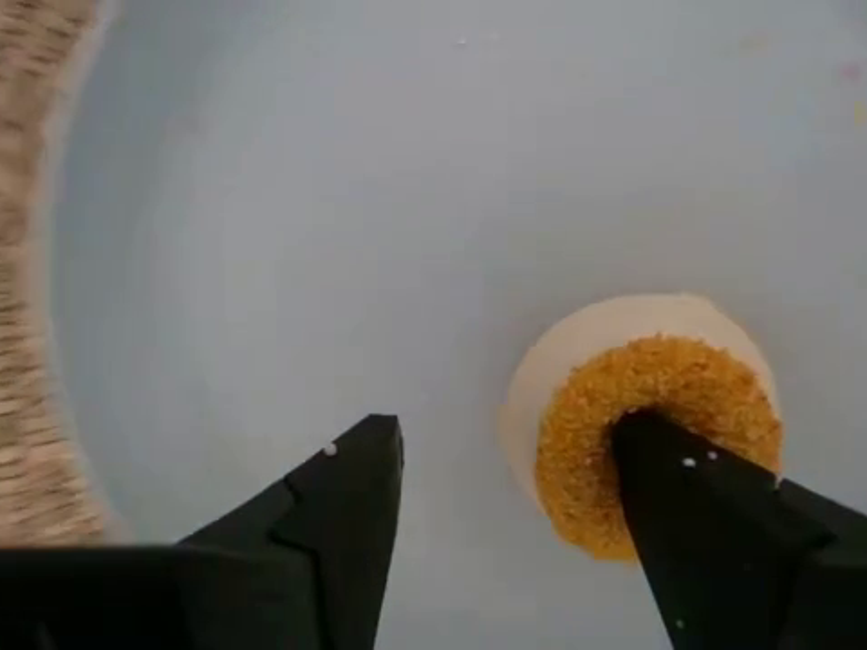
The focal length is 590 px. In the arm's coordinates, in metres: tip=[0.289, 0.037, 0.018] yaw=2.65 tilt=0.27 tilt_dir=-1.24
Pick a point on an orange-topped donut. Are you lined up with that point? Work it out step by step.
Orange-topped donut: pixel (578, 437)
Spot straight below the gripper: (511, 431)
Gap right in the picture ≈ 0.012 m
Gap up in the picture ≈ 0.002 m
Picture right, in the arm's axes = (cos(yaw), sin(yaw)) = (cos(2.65), sin(2.65)) = (-0.882, 0.472)
Picture up, in the arm's axes = (-sin(yaw), cos(yaw)) = (-0.472, -0.882)
Move = gap right · picture right + gap up · picture up = 0.012 · (-0.882, 0.472) + 0.002 · (-0.472, -0.882) = (-0.012, 0.004) m
Goal = tip + move = (0.289, 0.037) + (-0.012, 0.004) = (0.277, 0.041) m
Length of the move = √((-0.012)² + 0.004²) = 0.013 m
Lined up (within 0.02 m)? 0.013 < 0.02, so yes
